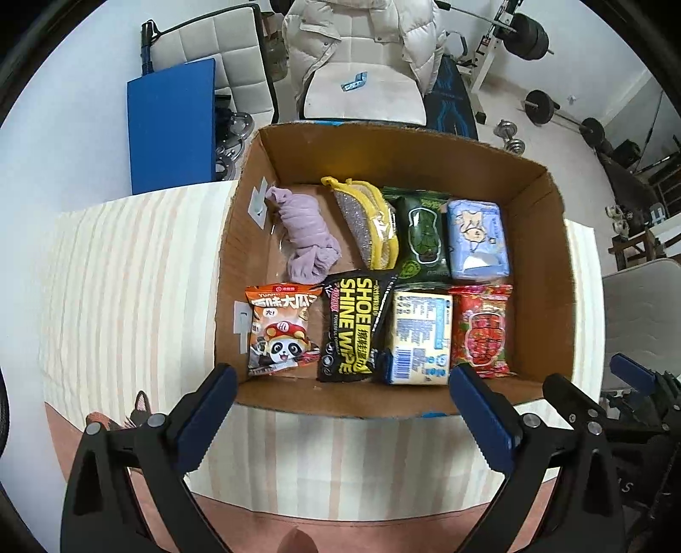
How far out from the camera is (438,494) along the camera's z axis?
0.812 ft

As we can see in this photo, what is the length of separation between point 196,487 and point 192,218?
383 mm

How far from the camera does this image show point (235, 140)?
0.66 meters

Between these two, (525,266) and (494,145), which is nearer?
(525,266)

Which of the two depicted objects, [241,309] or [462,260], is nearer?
[241,309]

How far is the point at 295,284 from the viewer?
0.843 ft

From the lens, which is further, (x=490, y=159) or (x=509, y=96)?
(x=509, y=96)

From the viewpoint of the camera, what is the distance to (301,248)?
26.2 centimetres

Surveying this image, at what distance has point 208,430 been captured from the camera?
8.0cm

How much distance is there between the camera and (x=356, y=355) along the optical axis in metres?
0.24

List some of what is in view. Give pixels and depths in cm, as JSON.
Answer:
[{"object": "blue label", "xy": [422, 334], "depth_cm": 23.9}, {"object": "panda snack bag", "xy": [282, 329], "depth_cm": 23.8}, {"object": "cardboard box", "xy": [340, 402], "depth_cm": 19.6}, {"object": "light blue tissue pack", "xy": [477, 234], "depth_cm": 26.5}, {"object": "striped tablecloth", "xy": [128, 276], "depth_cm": 29.5}, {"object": "dark green wet-wipe pack", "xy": [422, 231], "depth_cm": 25.4}]

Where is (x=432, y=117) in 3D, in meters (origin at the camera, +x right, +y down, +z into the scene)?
(0.433, -0.810, 1.012)

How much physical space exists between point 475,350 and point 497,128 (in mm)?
1555

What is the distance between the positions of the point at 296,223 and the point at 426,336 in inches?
6.68

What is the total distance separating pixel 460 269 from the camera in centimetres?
26.1

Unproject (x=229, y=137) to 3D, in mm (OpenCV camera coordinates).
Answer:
(-349, -462, 661)

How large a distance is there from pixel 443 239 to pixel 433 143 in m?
0.11

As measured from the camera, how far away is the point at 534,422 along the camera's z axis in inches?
2.47
